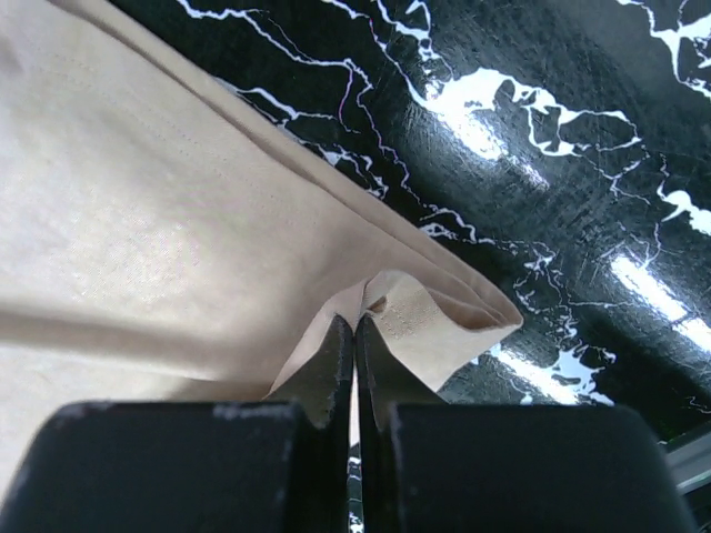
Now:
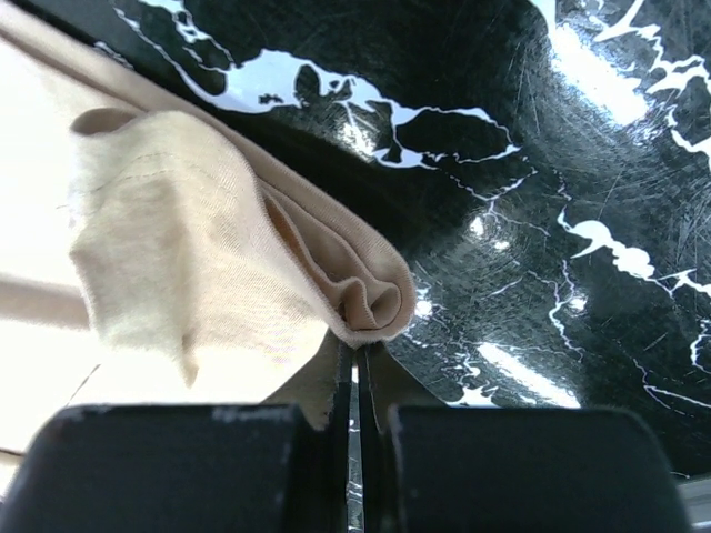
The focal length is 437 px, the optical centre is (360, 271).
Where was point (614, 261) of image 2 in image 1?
[690, 221]
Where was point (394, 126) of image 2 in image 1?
[559, 124]
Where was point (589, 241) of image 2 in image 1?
[675, 207]
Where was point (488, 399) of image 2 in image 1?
[577, 359]
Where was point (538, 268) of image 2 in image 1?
[637, 231]
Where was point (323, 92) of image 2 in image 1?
[515, 99]
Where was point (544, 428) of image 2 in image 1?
on the gripper
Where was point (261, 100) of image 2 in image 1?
[465, 105]
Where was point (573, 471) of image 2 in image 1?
on the gripper
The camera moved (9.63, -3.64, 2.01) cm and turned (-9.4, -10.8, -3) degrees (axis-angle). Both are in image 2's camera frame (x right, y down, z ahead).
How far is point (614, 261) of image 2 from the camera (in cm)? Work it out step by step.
Match in image 1: (690, 221)
Lens distortion: small
Corrected for the turn = (690, 221) rotated by (9.4, 10.8, 3) degrees = (863, 153)
Parallax in x = 863 − 614 = 249 px
Pixels from centre = 863 − 360 = 503 px
Depth = (focal length × move right − pixels from centre × move ahead) ÷ parallax = (437 × 9.63 − 503 × 2.01) ÷ 249 = (4208.31 − 1011.03) ÷ 249 = 3197.28 ÷ 249 = 12.8 cm
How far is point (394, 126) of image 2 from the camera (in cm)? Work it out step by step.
Match in image 1: (559, 124)
Lens distortion: small
Corrected for the turn = (559, 124) rotated by (9.4, 10.8, 3) degrees = (702, 30)
Parallax in x = 702 − 394 = 308 px
Pixels from centre = 702 − 360 = 342 px
Depth = (focal length × move right − pixels from centre × move ahead) ÷ parallax = (437 × 9.63 − 342 × 2.01) ÷ 308 = (4208.31 − 687.42) ÷ 308 = 3520.89 ÷ 308 = 11.4 cm
